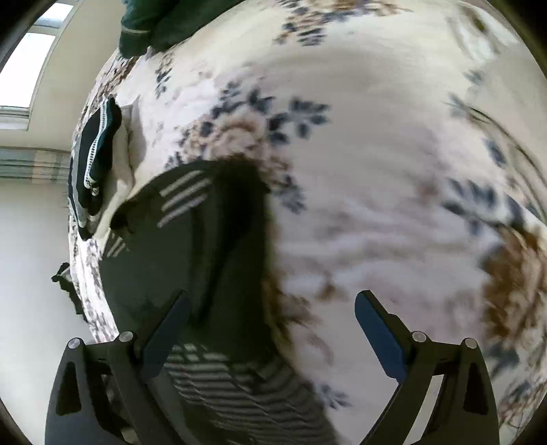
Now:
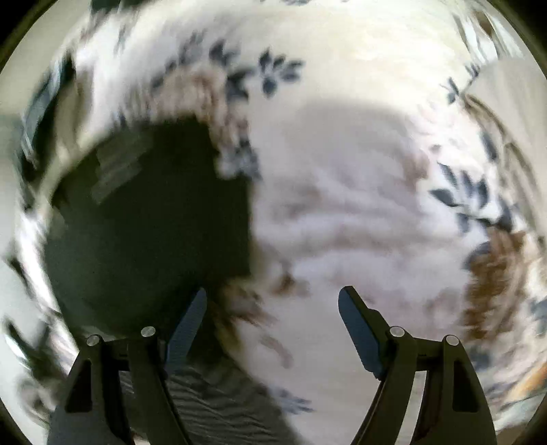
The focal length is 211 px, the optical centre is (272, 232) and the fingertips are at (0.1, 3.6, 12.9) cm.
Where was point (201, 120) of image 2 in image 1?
[250, 159]
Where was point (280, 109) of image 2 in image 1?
[314, 148]
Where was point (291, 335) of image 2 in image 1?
[333, 334]
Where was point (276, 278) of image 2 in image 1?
[320, 287]
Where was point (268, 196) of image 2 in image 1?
[311, 221]
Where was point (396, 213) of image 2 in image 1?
[412, 226]
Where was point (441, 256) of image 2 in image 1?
[457, 260]
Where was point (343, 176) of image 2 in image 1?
[367, 200]
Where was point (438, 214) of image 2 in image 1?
[450, 223]
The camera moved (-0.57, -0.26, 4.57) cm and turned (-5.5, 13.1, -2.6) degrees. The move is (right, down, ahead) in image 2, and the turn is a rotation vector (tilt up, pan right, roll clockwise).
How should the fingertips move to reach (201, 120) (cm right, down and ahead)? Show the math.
In image 1: (250, 159)
Lens distortion: too large to triangulate
Depth by eye ≈ 17.5 cm
Right of the camera ≈ -6.8 cm
Down from the camera ≈ -10.8 cm
Offset = (right, down, depth) − fingertips = (-6.8, -10.8, 17.5) − (0.1, 3.6, 12.9) = (-6.9, -14.4, 4.6) cm
Is that point where the fingertips would close? no
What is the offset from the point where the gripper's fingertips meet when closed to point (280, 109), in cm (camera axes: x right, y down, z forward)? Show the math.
In image 1: (314, 148)
Lens distortion: too large to triangulate
Depth by eye ≈ 15.8 cm
Right of the camera ≈ 0.7 cm
Down from the camera ≈ -10.4 cm
Offset = (right, down, depth) − fingertips = (0.7, -10.4, 15.8) − (0.1, 3.6, 12.9) = (0.6, -14.0, 2.9) cm
Is that point where the fingertips would close? no
